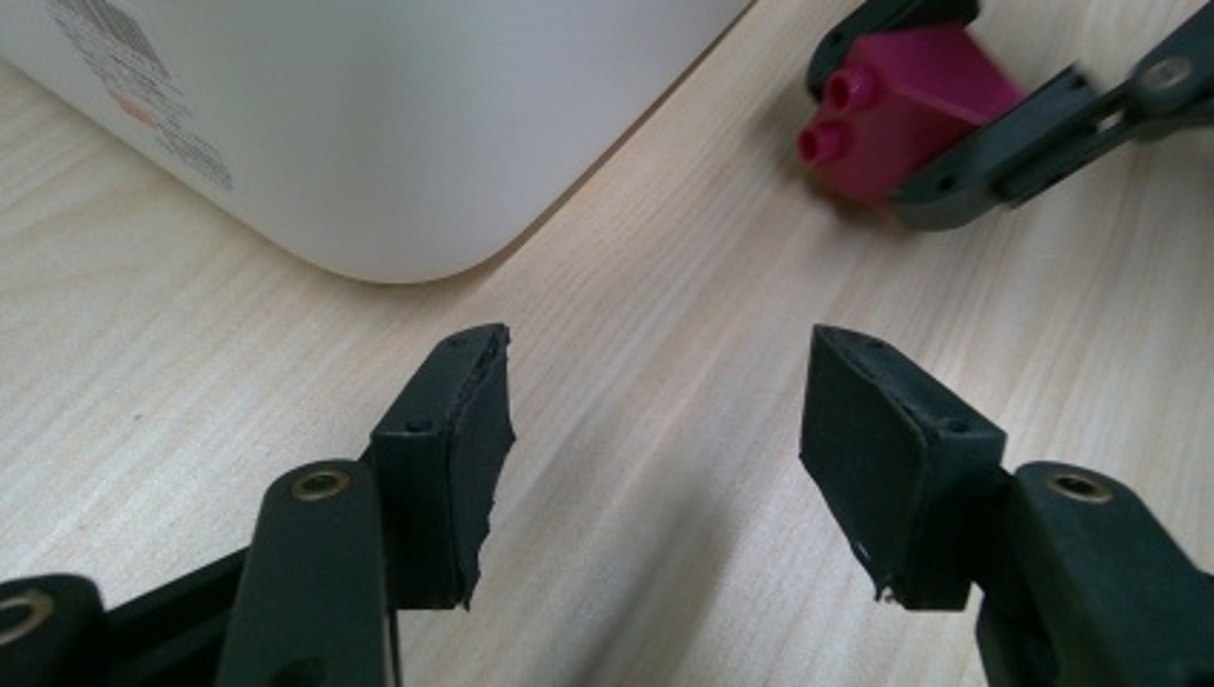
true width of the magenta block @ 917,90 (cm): 3.0
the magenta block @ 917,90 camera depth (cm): 13.1
